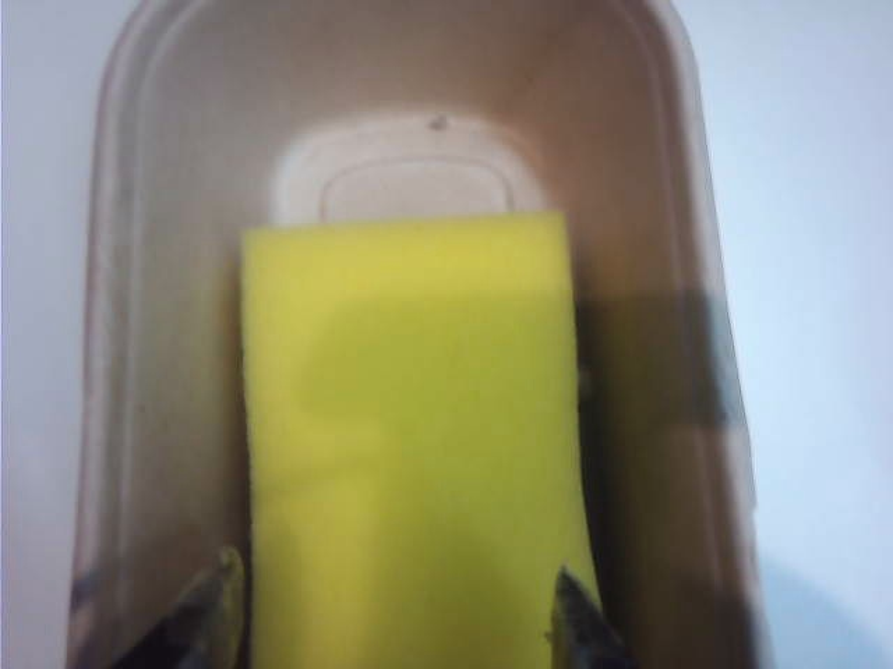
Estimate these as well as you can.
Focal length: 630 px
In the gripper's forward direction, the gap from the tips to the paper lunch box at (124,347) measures 3 cm.
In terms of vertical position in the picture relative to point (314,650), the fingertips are further up.
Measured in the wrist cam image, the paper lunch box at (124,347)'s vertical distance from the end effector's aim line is 2 cm up.
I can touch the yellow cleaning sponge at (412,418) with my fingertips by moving 0 cm to the right, 1 cm up and 3 cm forward.
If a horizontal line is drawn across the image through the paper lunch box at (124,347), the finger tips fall below it.
